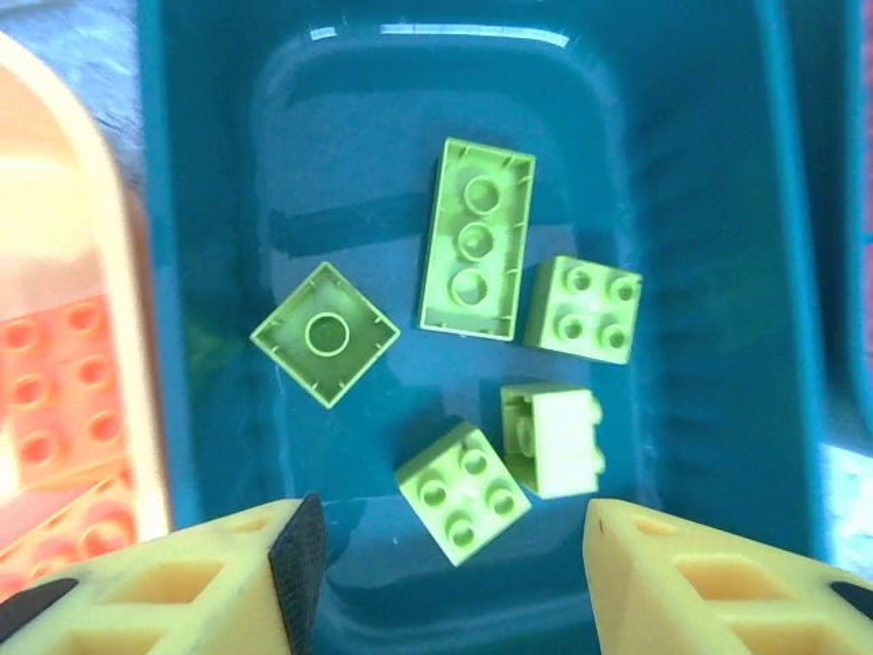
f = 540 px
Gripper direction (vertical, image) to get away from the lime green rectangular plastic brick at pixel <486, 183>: down.
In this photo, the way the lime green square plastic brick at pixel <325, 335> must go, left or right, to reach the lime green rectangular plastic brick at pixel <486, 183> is right.
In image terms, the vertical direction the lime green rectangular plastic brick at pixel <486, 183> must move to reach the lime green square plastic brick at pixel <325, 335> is down.
